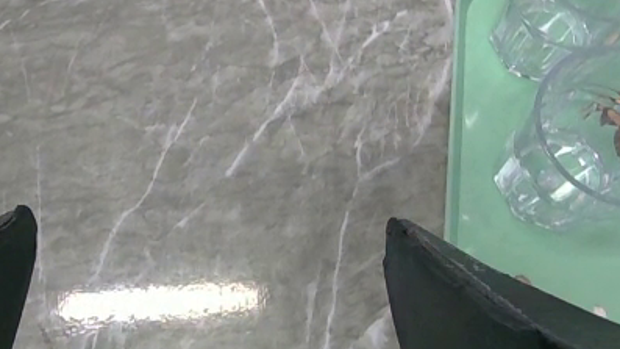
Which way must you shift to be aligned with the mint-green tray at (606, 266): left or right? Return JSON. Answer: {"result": "right"}
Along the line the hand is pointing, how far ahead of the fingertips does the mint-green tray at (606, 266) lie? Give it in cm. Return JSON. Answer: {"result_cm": 9.7}
